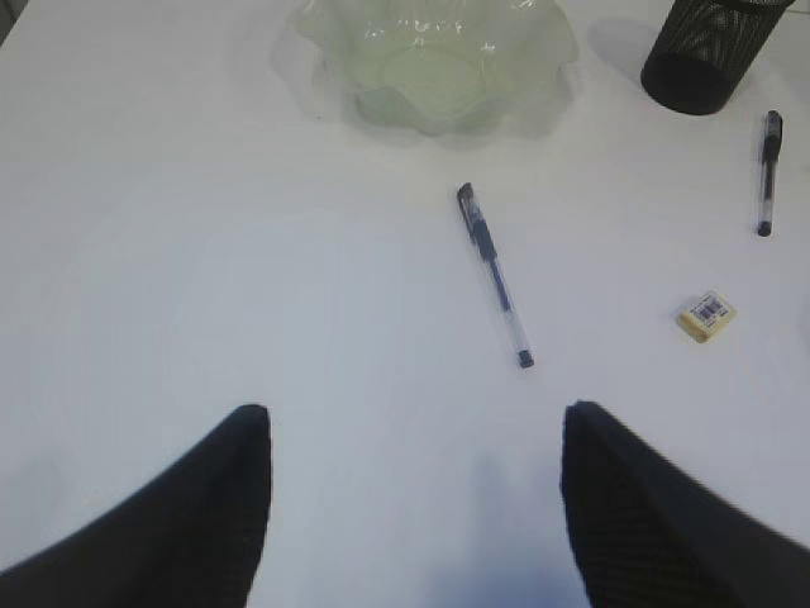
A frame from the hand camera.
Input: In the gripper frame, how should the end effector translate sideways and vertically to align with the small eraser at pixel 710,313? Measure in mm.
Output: right: 195 / down: 93
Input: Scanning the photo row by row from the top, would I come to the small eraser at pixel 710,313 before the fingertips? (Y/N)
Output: Y
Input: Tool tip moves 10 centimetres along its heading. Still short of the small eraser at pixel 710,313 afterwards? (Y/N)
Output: Y
